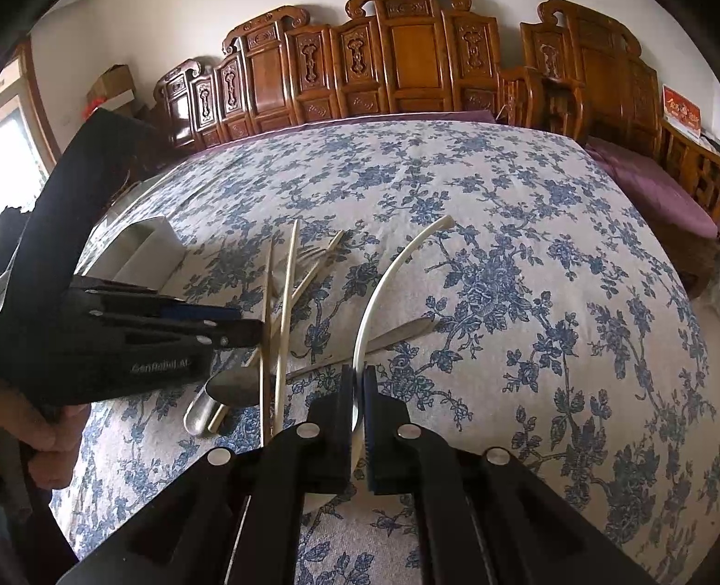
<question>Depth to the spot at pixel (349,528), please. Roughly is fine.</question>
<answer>10 centimeters</answer>
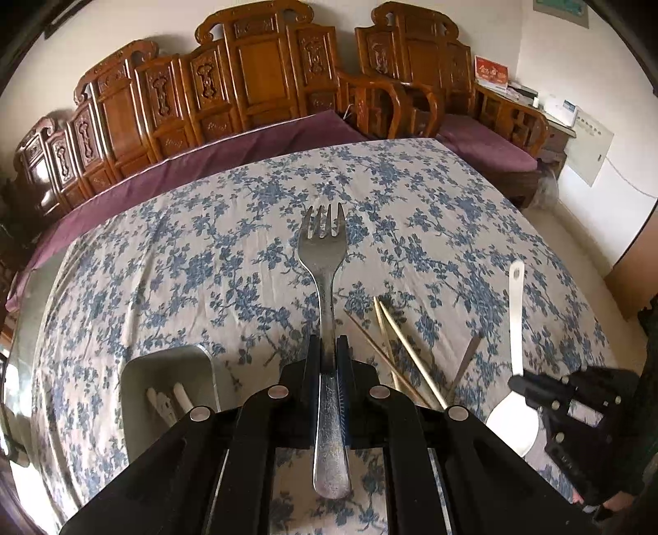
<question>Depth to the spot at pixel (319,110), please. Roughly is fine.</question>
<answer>97 centimeters</answer>
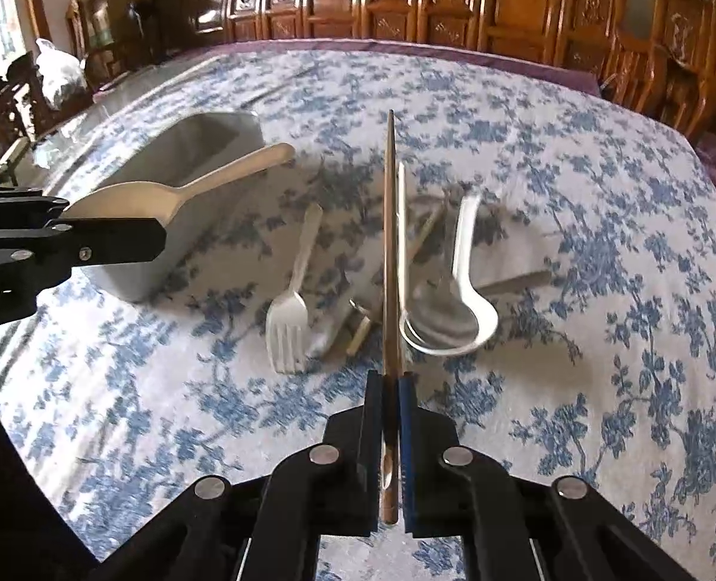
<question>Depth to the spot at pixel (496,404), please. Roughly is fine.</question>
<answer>19 centimeters</answer>
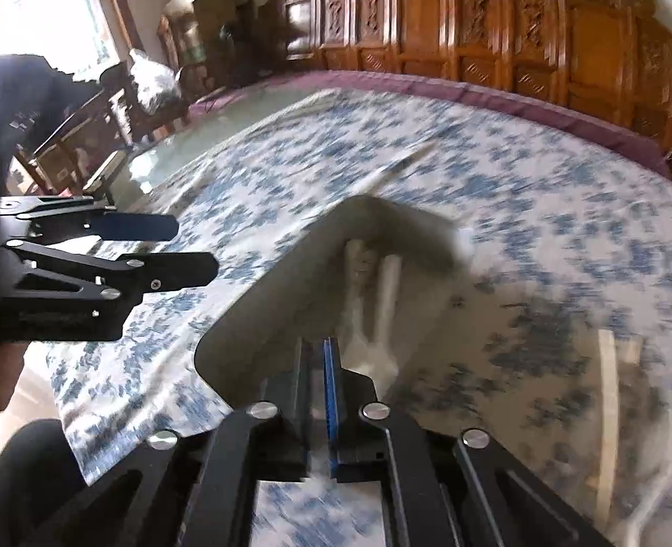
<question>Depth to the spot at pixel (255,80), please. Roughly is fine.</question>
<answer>150 centimeters</answer>
